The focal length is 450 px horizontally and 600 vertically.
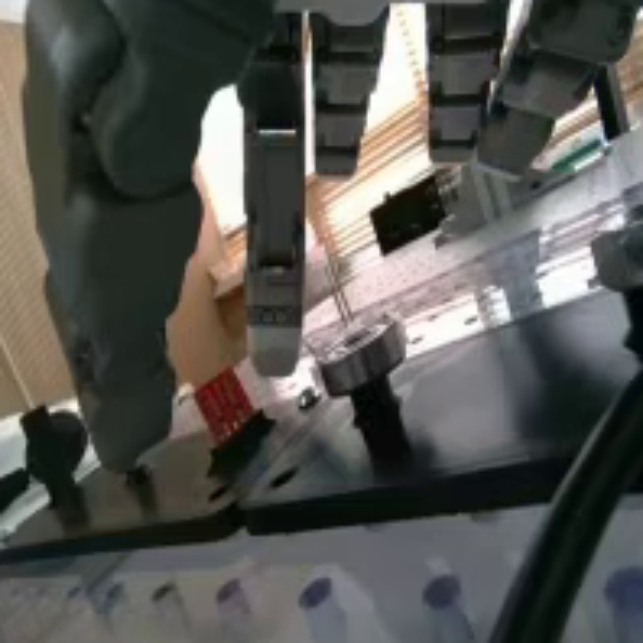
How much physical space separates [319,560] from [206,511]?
1.84 inches

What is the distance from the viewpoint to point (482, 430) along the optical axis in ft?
0.29

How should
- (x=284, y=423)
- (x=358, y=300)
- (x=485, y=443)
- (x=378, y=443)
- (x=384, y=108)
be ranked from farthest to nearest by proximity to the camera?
(x=384, y=108), (x=358, y=300), (x=284, y=423), (x=378, y=443), (x=485, y=443)

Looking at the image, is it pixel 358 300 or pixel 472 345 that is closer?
pixel 472 345

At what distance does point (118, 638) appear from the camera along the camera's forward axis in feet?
0.34

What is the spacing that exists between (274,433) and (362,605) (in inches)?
3.44

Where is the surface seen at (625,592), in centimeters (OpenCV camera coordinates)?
(3.5, 2.4, 5.1)

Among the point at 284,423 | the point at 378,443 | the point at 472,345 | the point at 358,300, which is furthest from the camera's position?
the point at 358,300

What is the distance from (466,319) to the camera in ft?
0.62

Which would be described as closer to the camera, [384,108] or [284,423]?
[284,423]

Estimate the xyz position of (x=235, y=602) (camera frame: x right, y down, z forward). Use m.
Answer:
(-0.018, 0.044, 0.093)

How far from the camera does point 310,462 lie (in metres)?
0.12

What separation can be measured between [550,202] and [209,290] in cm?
334.3

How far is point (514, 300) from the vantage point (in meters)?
0.18

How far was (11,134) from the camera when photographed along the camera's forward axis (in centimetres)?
255.1

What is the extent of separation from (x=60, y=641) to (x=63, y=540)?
6.4cm

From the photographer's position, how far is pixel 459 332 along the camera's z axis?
18.0 cm

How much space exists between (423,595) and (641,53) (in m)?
2.61

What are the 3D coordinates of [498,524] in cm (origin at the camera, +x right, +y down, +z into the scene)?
(3.0, 2.6, 7.4)

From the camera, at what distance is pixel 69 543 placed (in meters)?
0.17

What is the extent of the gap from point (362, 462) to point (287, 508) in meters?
0.02

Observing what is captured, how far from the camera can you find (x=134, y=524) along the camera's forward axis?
0.472 feet

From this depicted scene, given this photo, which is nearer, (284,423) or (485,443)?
(485,443)
